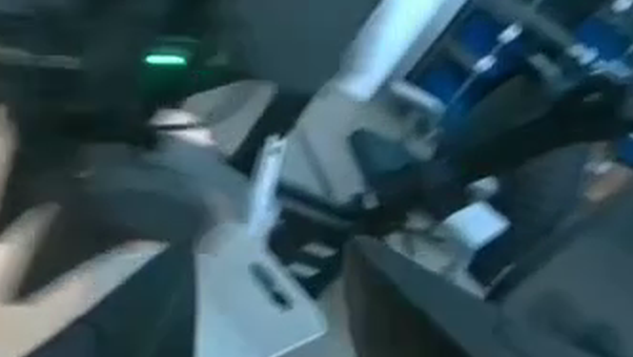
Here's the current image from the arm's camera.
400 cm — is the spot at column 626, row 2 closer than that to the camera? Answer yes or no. no
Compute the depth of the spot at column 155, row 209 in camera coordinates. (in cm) around 23.0 cm
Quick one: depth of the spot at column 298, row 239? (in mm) around 891 mm
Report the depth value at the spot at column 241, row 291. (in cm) around 61.7 cm
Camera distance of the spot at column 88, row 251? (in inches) around 10.8 in
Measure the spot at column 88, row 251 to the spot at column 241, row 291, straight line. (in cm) around 35.4 cm
